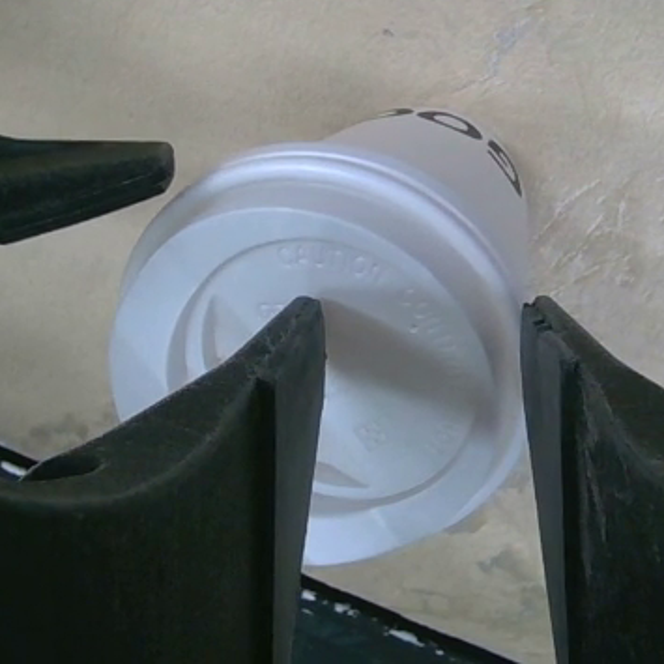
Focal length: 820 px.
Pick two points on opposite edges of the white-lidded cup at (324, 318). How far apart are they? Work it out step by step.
True size ≈ 8.4 cm
Edge pixels: (276, 145), (390, 549)
Size in the image = √((390 − 276)² + (549 − 145)²) = 420 px
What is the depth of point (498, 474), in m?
0.160
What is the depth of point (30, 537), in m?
0.045
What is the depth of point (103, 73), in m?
0.275
